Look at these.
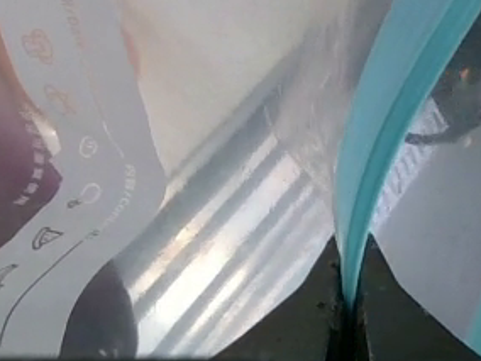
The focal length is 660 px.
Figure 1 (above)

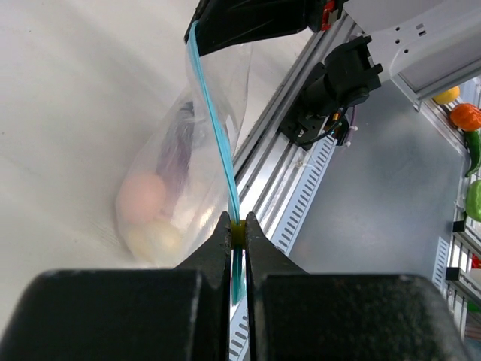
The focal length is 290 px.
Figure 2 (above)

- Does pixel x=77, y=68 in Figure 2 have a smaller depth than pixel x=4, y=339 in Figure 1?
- No.
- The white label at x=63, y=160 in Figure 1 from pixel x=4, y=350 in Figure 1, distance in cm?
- 9.0 centimetres.
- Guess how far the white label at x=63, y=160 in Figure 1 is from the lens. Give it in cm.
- 32.7 centimetres.
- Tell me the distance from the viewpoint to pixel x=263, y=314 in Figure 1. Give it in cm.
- 43.7 centimetres.
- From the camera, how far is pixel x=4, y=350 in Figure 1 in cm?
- 32.6 centimetres.
